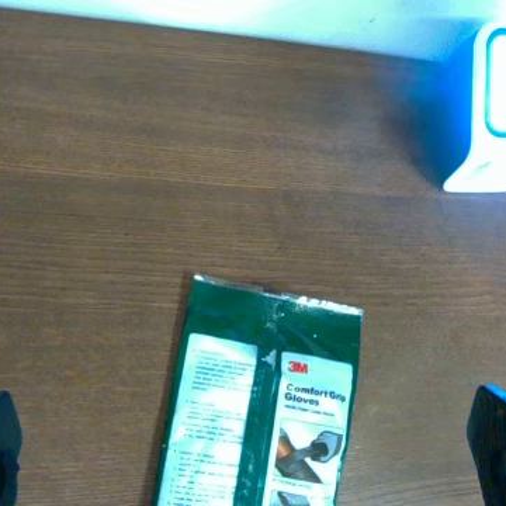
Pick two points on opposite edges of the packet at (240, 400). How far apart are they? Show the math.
True size ≈ 13.5 cm
Edge pixels: (171, 389), (349, 418)
Size in pixels = sqrt((349 - 171)^2 + (418 - 389)^2) = 180 px
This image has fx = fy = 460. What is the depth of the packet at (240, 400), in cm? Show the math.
Distance = focal length * true size / size in pixels = 460 * 13.5 / 180 = 34.5 cm
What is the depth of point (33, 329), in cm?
32.1
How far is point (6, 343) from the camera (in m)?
0.32
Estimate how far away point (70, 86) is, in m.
0.37
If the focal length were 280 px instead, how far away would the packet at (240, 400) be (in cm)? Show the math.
Distance = focal length * true size / size in pixels = 280 * 13.5 / 180 = 21.0 cm
